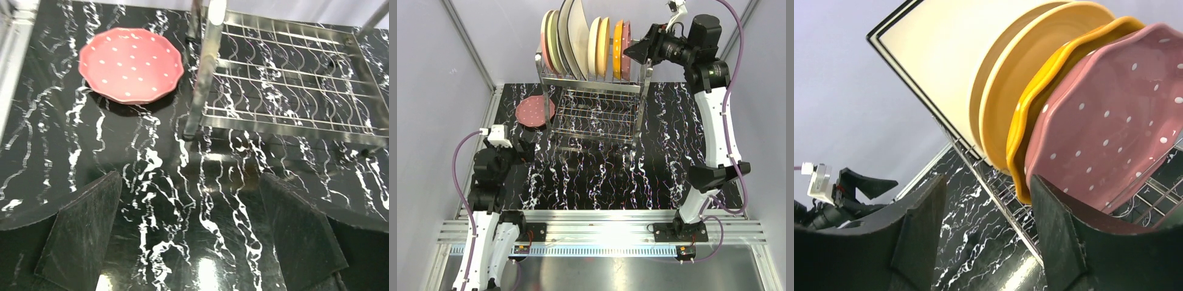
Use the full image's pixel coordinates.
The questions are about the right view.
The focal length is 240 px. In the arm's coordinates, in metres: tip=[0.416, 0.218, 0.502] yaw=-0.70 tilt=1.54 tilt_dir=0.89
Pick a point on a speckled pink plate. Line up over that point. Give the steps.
Speckled pink plate: pixel (1104, 121)
Spot straight below the gripper: (1082, 285)
Offset right in the image ≈ 0.084 m
Offset up in the image ≈ 0.066 m
Image right, in the arm's axes = (cos(yaw), sin(yaw)) = (cos(-0.70), sin(-0.70)) = (0.765, -0.644)
Image up, in the arm's axes = (-sin(yaw), cos(yaw)) = (0.644, 0.765)
Move = offset right · image right + offset up · image up = 0.084 · (0.765, -0.644) + 0.066 · (0.644, 0.765) = (0.107, -0.004) m
Goal = tip + move = (0.416, 0.218) + (0.107, -0.004) = (0.523, 0.214) m
Length of the move = √(0.107² + (-0.004)²) = 0.107 m
Lined up before moving (within 0.02 m)? 0.107 ≥ 0.02, so no
